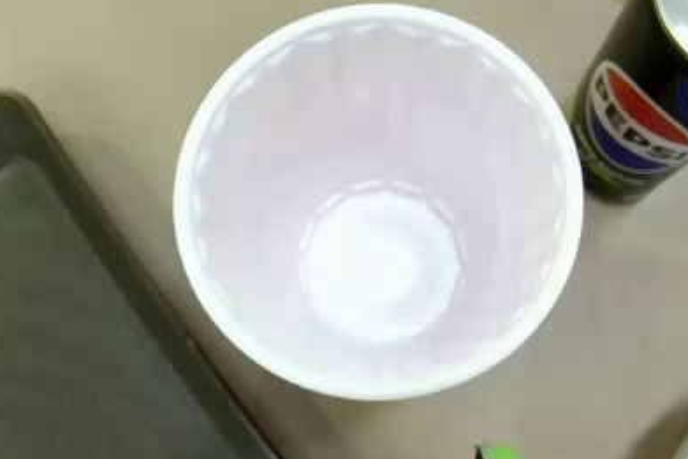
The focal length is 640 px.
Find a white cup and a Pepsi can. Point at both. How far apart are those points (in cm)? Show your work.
White cup: pixel (377, 196), depth ≈ 25.1 cm
Pepsi can: pixel (674, 65), depth ≈ 13.6 cm
Offset across the image ≈ 6.7 cm
Depth offset = 25.1 − 13.6 = 11.5 cm
Total distance = √(offset across the image² + depth offset²) = √(6.7² + 11.5²) = 13.3 cm
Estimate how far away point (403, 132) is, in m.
0.209
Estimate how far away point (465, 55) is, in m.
0.154
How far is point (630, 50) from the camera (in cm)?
15.3
